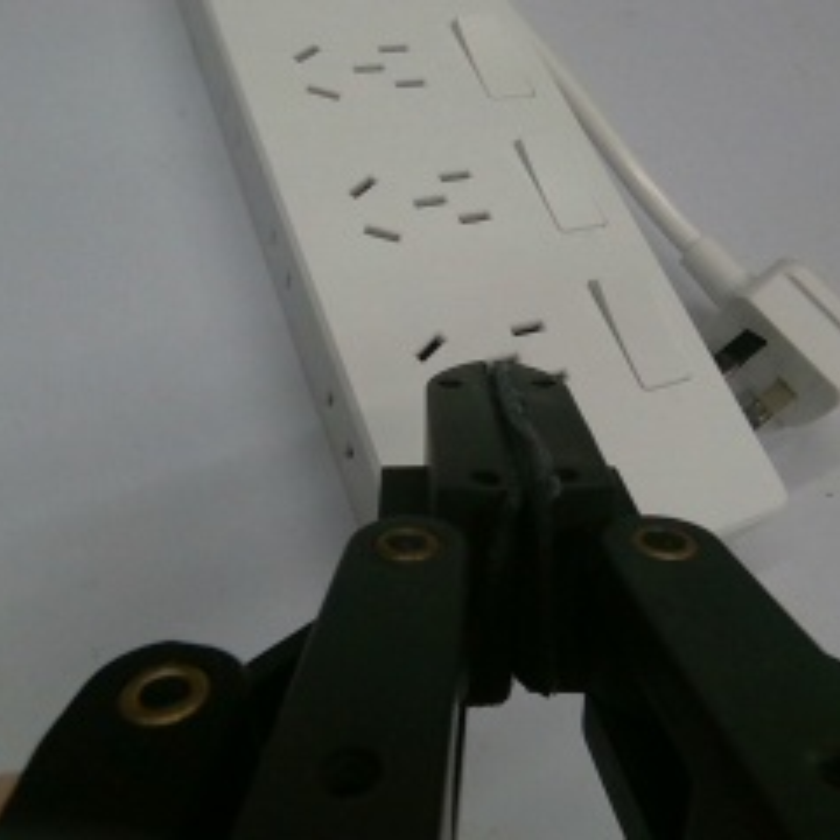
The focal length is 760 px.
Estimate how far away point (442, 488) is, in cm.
8.4
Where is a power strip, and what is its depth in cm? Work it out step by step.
Location: (456, 246)
Edge pixels: (292, 325), (625, 206)
Size in pixels = √((625 - 292)² + (325 - 206)²) = 354 px
True size ≈ 8.7 cm
Distance = focal length × true size / size in pixels = 760 × 8.7 / 354 = 18.7 cm
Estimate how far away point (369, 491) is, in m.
0.153
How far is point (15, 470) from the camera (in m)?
0.154
